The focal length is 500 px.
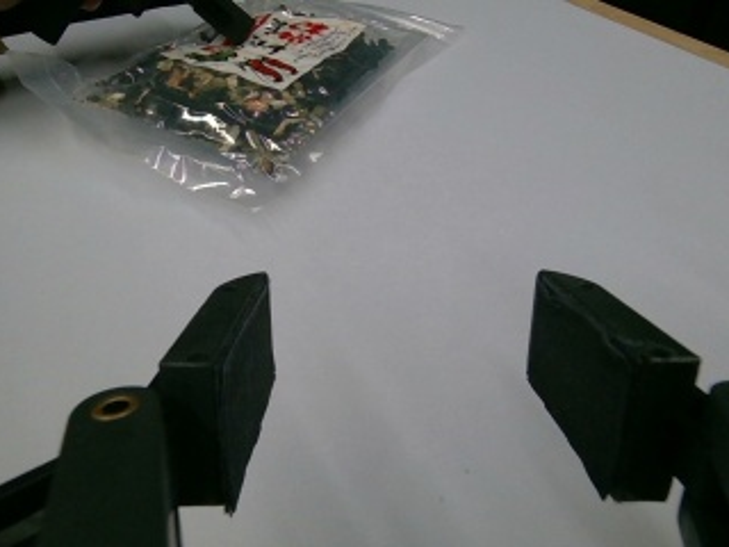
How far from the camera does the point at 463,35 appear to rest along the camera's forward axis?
1.337 feet

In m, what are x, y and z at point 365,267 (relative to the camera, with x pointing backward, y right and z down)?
(-0.235, 0.001, -0.003)

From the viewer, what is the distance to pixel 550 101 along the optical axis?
336 mm

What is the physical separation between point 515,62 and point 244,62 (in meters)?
0.201

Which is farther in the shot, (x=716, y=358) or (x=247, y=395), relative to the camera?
(x=716, y=358)

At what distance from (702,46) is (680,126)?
15.9cm

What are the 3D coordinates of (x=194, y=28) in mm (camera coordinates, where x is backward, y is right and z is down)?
(-389, -134, -194)

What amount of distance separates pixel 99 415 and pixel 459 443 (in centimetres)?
14.0

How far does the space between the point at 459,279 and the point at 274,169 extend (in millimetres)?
116

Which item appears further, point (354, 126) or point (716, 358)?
point (354, 126)

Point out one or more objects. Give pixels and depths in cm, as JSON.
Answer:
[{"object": "bag", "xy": [254, 78], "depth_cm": 30.9}]

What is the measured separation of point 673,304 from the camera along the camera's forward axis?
0.721 ft

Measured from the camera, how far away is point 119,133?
298 millimetres

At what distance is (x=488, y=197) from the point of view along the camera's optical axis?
10.61 inches

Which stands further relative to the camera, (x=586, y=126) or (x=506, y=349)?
(x=586, y=126)

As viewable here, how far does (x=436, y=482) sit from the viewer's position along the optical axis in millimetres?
169

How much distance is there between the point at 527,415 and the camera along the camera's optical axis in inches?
7.27

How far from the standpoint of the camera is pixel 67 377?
197mm
